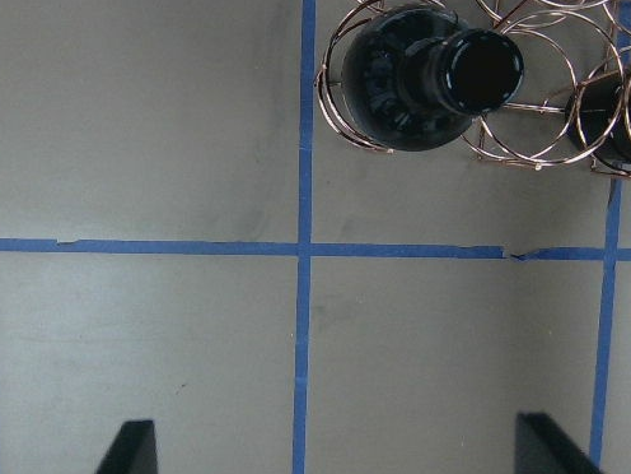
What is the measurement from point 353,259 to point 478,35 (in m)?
0.28

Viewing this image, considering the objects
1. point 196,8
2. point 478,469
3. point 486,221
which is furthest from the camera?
point 478,469

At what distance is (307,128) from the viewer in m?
0.44

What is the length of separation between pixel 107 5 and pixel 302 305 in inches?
10.54

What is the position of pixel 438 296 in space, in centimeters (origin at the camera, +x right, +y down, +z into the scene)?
(9.5, 4.6, 46.5)

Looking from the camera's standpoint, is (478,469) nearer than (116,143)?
No

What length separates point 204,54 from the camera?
42.8cm

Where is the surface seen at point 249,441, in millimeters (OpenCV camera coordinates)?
(-52, 162, 475)

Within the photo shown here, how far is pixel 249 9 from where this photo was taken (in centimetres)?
42.5

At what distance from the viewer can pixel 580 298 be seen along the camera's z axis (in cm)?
47.0

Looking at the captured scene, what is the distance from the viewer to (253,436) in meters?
0.47

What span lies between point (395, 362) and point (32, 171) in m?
0.32

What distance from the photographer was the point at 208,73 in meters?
0.43

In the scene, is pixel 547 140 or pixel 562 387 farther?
pixel 562 387

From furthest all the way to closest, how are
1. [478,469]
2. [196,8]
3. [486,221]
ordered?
[478,469] > [486,221] > [196,8]

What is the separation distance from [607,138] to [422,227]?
14.0cm

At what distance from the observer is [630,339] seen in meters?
0.48

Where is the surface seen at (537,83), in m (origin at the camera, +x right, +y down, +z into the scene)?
(0.166, -0.115, 0.442)

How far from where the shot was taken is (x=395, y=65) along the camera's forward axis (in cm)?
25.3

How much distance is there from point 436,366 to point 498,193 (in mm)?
143

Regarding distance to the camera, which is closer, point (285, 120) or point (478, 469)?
point (285, 120)

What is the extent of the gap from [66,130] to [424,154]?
270mm

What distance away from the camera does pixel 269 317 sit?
0.46 metres
